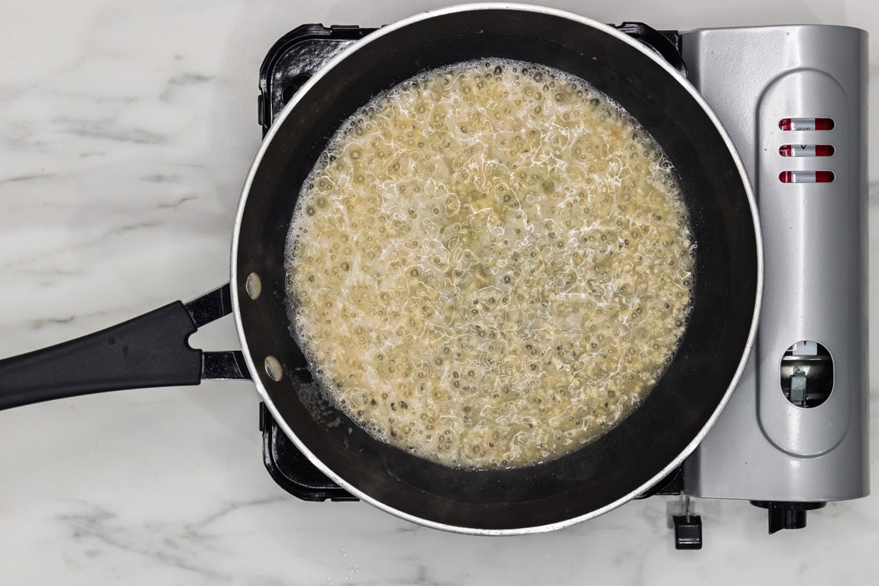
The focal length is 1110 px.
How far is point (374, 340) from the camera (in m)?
0.631
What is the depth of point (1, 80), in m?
0.674
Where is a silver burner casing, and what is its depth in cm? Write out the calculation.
Pixel: (795, 261)
Edge pixels: (791, 29), (795, 497)
Size in pixels = sqrt((795 - 791)**2 + (497 - 29)**2) = 468 px
Physical size ~ 25.1 cm
Distance = focal length * physical size / size in pixels = 1110 * 25.1 / 468 = 59.5 cm
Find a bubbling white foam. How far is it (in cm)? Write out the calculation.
Pixel: (491, 264)
Edge pixels: (348, 413), (630, 119)
Size in pixels = sqrt((630 - 348)**2 + (413 - 119)**2) = 407 px
Physical size ~ 23.2 cm
Distance = focal length * physical size / size in pixels = 1110 * 23.2 / 407 = 63.3 cm
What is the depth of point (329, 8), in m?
0.664
